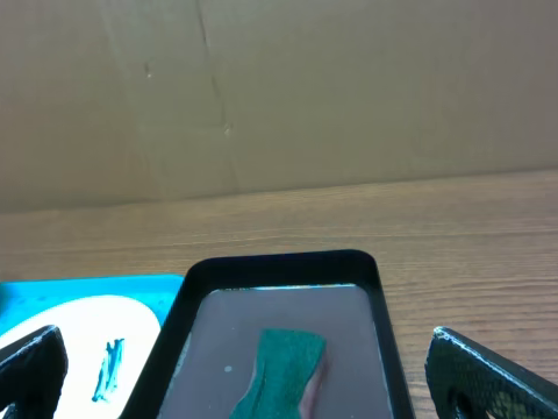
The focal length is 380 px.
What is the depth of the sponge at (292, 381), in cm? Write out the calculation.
True span: about 4.6 cm
Opposite edges: (254, 370), (316, 389)
Apparent span = sqrt((316 - 254)^2 + (389 - 370)^2) = 65 px
Depth = focal length * true span / apparent span = 380 * 4.6 / 65 = 26.9 cm
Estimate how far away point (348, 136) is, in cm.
58.0
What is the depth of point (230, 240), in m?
0.522
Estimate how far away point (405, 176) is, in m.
0.594
